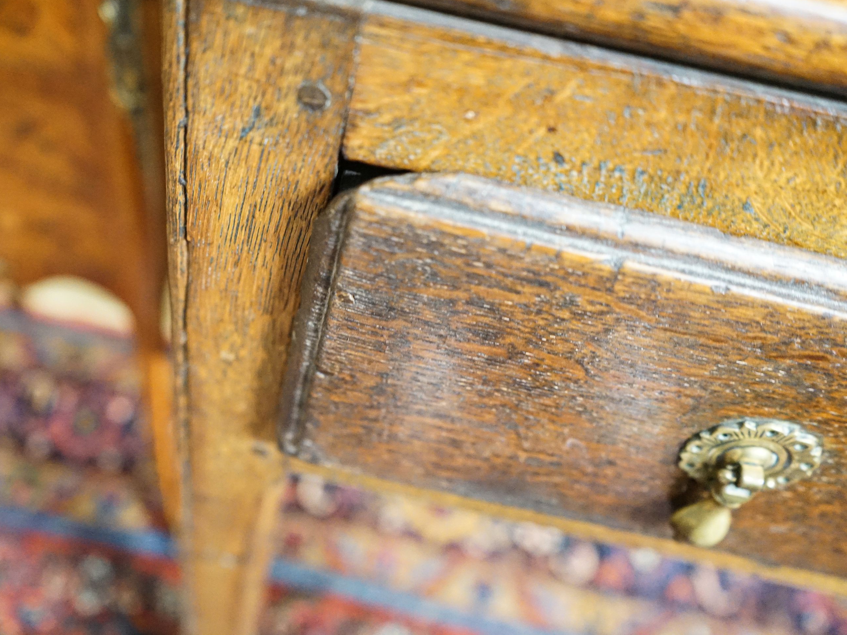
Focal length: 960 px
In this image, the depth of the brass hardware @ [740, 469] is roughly 278 millimetres.
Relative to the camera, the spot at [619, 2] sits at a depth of 218 millimetres.
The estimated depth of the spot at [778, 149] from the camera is 238 millimetres.
